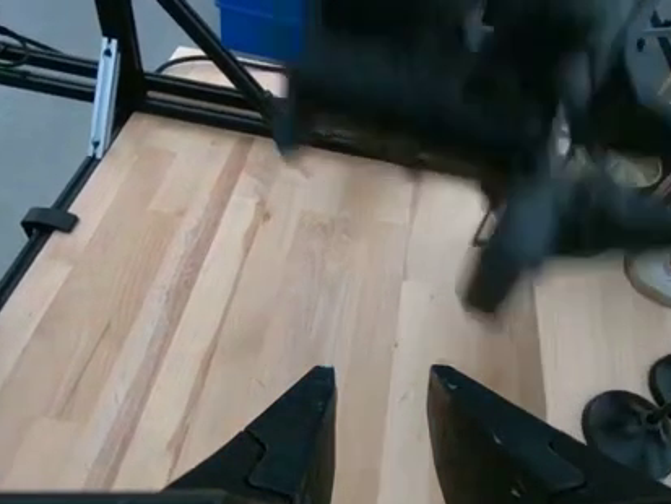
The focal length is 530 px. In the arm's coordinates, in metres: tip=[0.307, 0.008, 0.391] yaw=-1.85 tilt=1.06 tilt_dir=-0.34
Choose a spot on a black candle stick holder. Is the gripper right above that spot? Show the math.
Black candle stick holder: at (626, 425)
Spot straight below the gripper: below the image
Gap right in the image ≈ 0.229 m
Gap up in the image ≈ 0.117 m
Image right, in the arm's axes = (cos(yaw), sin(yaw)) = (cos(-1.85), sin(-1.85)) = (-0.276, -0.961)
Image up, in the arm's axes = (-sin(yaw), cos(yaw)) = (0.961, -0.276)
Move = gap right × image right + gap up × image up = 0.229 × (-0.276, -0.961) + 0.117 × (0.961, -0.276) = (0.049, -0.252) m
Goal = tip + move = (0.307, 0.008) + (0.049, -0.252) = (0.356, -0.244) m
Distance to move = √(0.049² + (-0.252)²) = 0.257 m
Lined up (within 0.02 m)? 0.257 ≥ 0.02, so no
